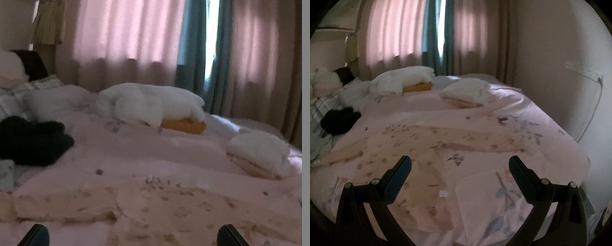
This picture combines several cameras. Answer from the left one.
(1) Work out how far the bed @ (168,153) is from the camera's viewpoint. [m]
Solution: ~0.735 m
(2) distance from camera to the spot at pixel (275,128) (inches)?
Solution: ~55.4 in
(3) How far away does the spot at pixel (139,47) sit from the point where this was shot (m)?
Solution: ~1.423 m
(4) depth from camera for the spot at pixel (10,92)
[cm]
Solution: ~76.7 cm
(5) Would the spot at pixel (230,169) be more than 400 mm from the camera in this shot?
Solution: Yes
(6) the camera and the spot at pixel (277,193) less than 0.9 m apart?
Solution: Yes
